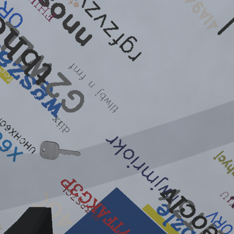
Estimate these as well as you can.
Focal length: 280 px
How far into the scene is point (139,124), counting from the camera (centimeters)?
Answer:
Maybe 36.1 cm.
Please tell me the depth of the key at (54,150) as seen from the camera. (Unit: centimeters)
Answer:
That's 36.9 cm.
What's the range from the camera to point (140,25) (centimeters)?
Answer:
It's roughly 33.1 cm from the lens.
Point (57,32): less than 50 cm from camera? (yes/no)
Answer:
yes
